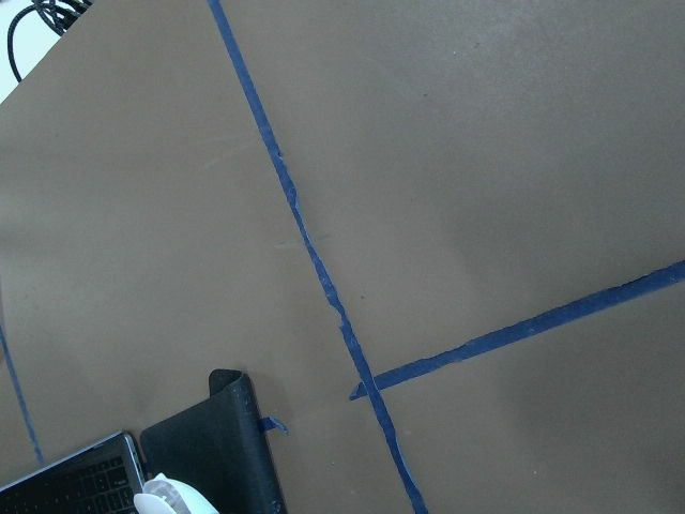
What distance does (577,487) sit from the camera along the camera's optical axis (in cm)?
28.4

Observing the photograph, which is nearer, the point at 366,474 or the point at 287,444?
the point at 366,474

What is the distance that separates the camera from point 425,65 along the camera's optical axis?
1.029ft

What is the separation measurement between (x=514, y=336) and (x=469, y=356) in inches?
1.20

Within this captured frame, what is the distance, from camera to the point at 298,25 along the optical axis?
0.35m

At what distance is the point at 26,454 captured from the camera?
525mm

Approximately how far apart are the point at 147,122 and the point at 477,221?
0.965ft

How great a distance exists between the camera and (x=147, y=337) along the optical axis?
0.44 m

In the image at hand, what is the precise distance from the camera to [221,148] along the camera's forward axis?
39.0 centimetres

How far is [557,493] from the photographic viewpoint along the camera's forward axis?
0.29 m

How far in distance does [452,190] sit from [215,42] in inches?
8.86

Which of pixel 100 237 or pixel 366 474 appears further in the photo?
pixel 100 237

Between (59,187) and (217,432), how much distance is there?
0.29 meters

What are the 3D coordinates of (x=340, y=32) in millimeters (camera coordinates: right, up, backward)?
(-2, 153, -339)

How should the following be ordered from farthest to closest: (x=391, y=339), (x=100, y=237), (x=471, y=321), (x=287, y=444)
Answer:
(x=100, y=237) → (x=287, y=444) → (x=391, y=339) → (x=471, y=321)

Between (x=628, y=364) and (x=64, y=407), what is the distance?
0.50 m

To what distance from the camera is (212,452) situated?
39.6cm

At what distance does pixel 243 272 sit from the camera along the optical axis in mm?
385

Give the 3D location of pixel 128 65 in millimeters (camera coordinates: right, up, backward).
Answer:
(-188, 166, -432)

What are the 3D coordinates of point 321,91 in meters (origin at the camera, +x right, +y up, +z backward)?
(-0.016, 0.115, -0.348)

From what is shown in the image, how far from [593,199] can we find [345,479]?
0.810 ft

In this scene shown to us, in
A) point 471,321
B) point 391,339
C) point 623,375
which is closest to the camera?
point 623,375

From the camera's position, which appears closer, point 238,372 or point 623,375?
point 623,375
